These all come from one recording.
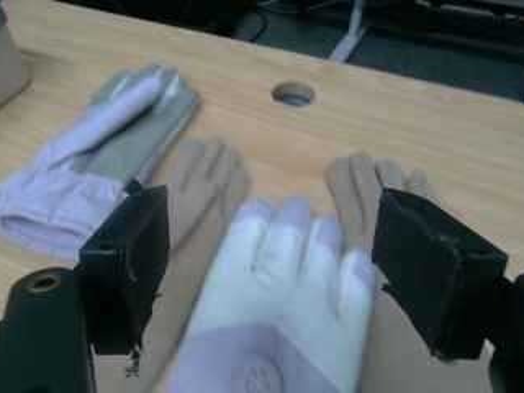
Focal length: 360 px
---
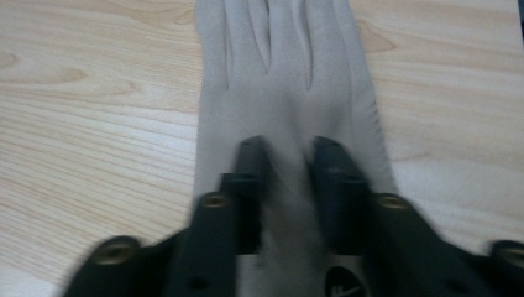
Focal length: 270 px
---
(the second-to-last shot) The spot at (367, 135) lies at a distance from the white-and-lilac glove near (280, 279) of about 8.2 in.
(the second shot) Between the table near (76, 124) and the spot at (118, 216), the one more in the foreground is the spot at (118, 216).
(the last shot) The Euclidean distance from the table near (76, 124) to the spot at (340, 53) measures 5.4 in.
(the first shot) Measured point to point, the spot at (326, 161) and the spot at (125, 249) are 11.5 in apart.
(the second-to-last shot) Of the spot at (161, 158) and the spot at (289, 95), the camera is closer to the spot at (161, 158).
